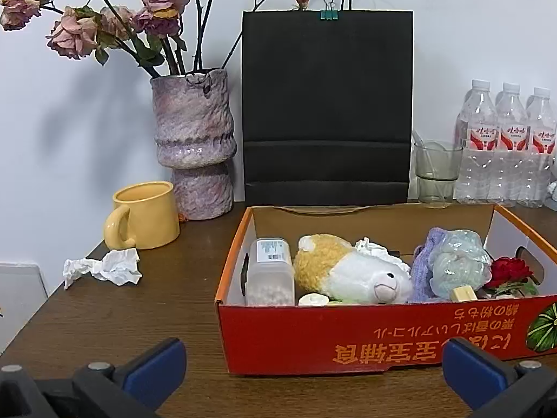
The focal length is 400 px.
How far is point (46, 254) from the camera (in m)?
0.812
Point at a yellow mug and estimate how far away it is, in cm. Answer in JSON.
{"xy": [145, 215], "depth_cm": 53.4}
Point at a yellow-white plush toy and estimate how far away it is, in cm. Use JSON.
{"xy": [350, 269], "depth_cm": 37.6}
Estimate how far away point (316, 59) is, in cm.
54.3
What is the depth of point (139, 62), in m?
0.512
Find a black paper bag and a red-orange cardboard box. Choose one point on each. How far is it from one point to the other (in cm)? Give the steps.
Black paper bag: pixel (327, 106), depth ≈ 56.8 cm
Red-orange cardboard box: pixel (372, 339), depth ≈ 30.3 cm
Gap across the image ≈ 27.3 cm
Depth gap = 56.8 - 30.3 = 26.5 cm
Total distance = sqrt(gap across the image^2 + depth gap^2) = sqrt(27.3^2 + 26.5^2) = 38.0 cm
